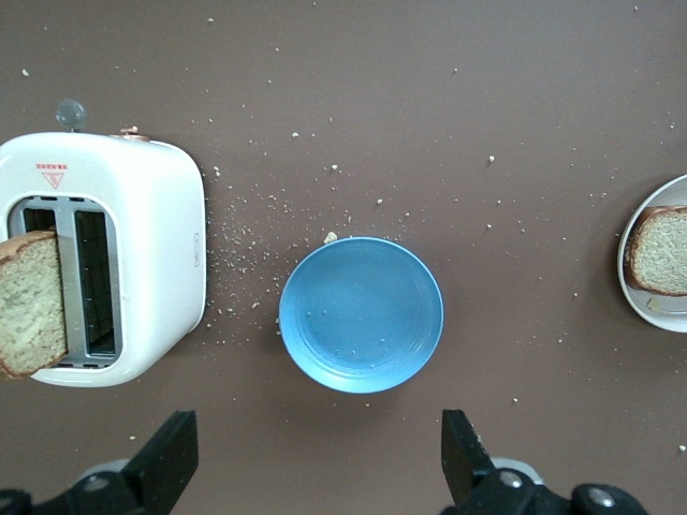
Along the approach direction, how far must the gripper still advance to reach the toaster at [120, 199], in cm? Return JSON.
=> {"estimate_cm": 17.9}
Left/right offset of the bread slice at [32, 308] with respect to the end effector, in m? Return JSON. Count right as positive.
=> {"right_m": -0.239}
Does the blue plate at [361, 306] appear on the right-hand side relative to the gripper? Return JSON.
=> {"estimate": true}
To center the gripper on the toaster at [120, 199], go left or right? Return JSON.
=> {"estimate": "left"}
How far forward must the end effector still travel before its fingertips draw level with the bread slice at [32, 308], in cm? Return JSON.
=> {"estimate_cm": 16.4}
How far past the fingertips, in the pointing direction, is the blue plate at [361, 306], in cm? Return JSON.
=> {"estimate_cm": 35.2}
